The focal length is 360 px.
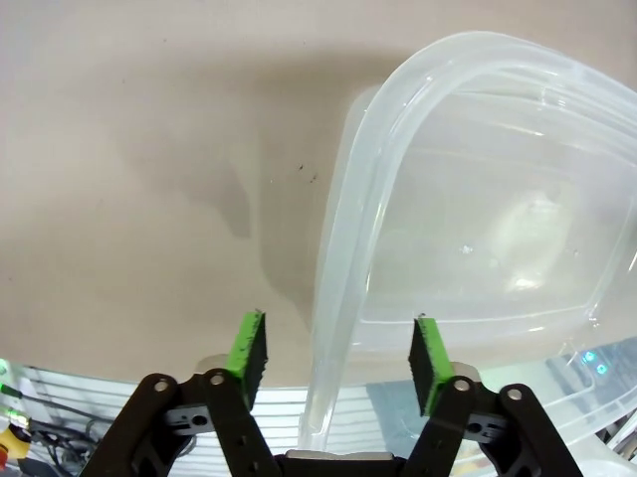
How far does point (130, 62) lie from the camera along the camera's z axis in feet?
0.429

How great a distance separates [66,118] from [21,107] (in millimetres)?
30

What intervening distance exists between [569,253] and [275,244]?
0.218 m

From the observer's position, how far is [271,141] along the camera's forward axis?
160mm

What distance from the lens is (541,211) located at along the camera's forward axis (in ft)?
0.672

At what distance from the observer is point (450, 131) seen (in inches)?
6.73

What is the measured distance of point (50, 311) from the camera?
18.1cm

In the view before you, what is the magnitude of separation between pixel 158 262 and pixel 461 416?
16.0cm

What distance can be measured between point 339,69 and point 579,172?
17.6 cm

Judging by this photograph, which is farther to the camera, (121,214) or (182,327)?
(182,327)

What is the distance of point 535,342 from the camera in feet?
0.894

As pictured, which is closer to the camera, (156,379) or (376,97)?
(156,379)

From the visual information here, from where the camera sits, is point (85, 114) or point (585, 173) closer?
point (85, 114)

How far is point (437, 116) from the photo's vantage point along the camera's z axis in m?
0.166

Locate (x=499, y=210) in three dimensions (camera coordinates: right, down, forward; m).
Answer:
(0.108, -0.020, 0.198)

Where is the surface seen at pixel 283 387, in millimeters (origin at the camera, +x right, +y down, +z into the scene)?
(-25, 100, 238)

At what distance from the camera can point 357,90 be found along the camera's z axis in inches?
6.11

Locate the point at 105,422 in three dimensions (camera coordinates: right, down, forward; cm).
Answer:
(-31.7, 26.5, 42.2)

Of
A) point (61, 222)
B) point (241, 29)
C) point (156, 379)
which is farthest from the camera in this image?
point (61, 222)

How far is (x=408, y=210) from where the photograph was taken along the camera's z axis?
7.43 inches

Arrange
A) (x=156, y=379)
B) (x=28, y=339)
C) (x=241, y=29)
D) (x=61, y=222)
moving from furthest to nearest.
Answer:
(x=28, y=339) → (x=61, y=222) → (x=241, y=29) → (x=156, y=379)

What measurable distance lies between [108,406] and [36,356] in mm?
276
